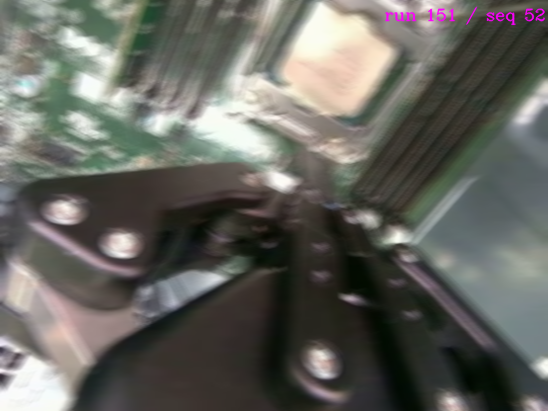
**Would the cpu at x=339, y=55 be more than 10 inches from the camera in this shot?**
no

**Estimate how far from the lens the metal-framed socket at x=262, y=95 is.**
Around 7 inches.

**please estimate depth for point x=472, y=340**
4 inches from the camera.

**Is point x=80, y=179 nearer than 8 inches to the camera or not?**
yes

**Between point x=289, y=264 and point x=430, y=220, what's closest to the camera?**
Point x=289, y=264 sits closer.

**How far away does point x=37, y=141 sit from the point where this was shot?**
Approximately 8 inches.

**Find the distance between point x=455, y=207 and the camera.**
Around 8 inches.

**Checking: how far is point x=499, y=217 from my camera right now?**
The depth is 7 inches.

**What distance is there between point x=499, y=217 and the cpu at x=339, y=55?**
Straight line: 4 inches.

